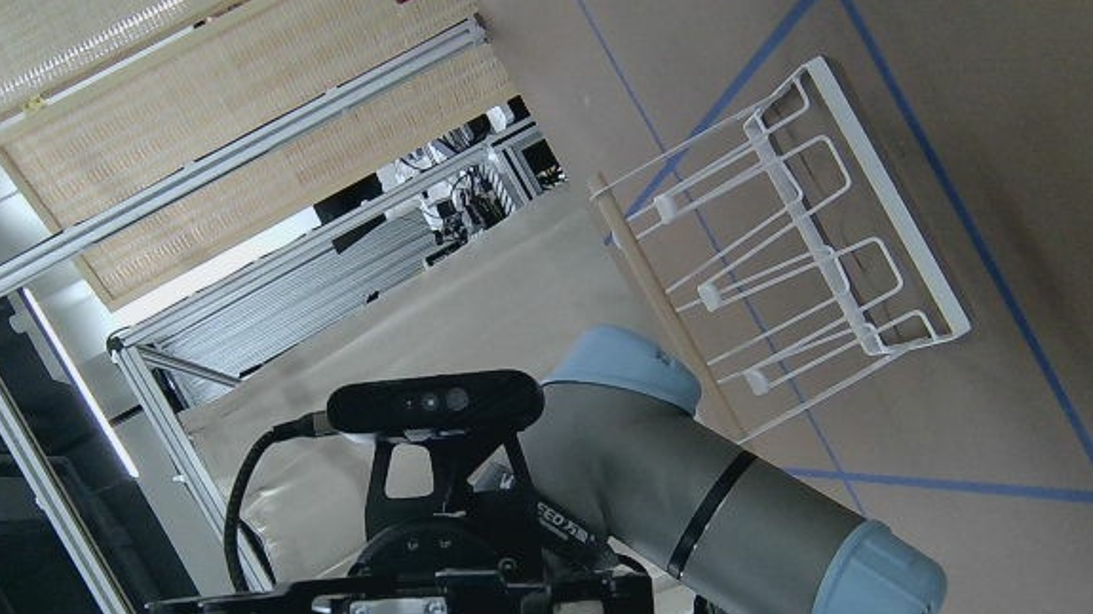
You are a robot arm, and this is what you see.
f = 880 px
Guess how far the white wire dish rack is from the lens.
Around 843 millimeters.
